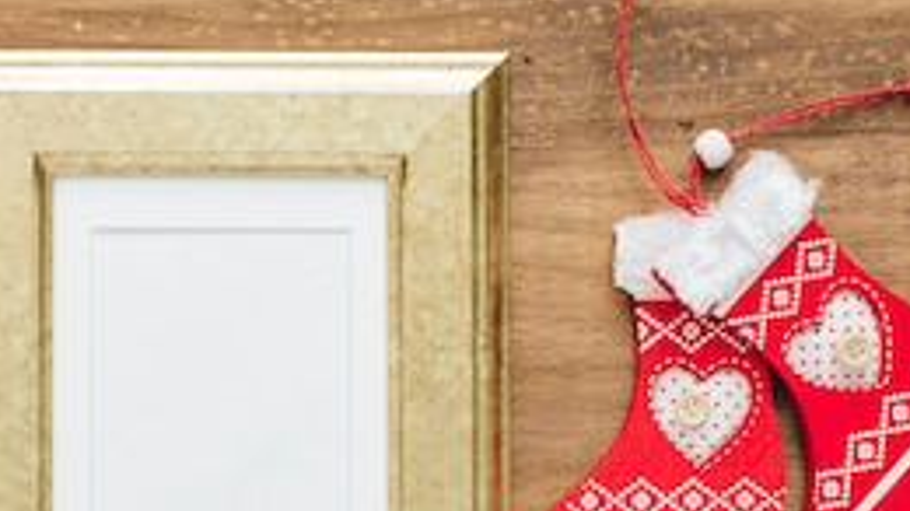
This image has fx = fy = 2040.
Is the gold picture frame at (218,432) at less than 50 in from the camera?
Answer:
Yes.
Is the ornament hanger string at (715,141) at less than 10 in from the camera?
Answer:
No.
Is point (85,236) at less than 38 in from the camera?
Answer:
Yes.
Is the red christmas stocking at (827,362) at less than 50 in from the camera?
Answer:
Yes.
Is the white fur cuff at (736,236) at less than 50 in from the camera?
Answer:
Yes.
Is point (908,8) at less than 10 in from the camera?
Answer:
No.
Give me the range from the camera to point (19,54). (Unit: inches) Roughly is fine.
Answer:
22 in.
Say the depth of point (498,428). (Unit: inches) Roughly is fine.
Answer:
22 in.
